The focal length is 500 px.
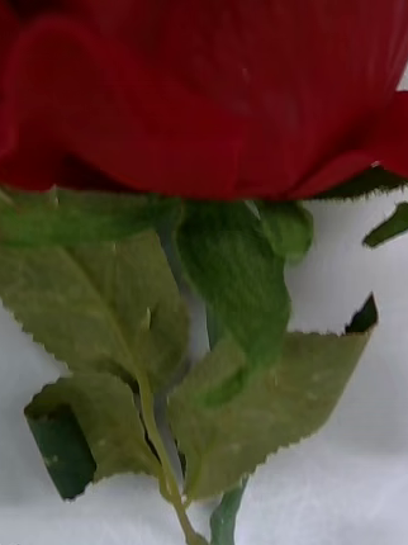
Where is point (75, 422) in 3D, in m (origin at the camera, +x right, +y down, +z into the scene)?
(-0.025, 0.030, 0.098)

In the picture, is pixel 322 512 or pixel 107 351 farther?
pixel 322 512

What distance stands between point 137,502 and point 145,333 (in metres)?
0.050

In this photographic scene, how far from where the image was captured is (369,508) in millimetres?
124

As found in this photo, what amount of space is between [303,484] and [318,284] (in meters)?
0.052

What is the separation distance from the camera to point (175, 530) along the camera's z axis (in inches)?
4.82

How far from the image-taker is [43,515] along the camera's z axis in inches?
4.72

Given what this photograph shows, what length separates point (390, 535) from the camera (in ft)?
0.413

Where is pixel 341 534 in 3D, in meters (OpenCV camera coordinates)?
(0.037, 0.070, 0.125)

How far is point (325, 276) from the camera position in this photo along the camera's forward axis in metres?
0.112

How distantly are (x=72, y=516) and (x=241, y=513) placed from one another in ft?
0.138

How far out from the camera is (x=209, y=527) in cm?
12.2

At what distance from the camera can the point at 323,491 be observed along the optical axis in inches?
4.81

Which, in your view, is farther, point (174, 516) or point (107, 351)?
point (174, 516)

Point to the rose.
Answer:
(229, 47)

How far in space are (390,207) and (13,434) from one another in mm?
100

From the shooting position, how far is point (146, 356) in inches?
3.91
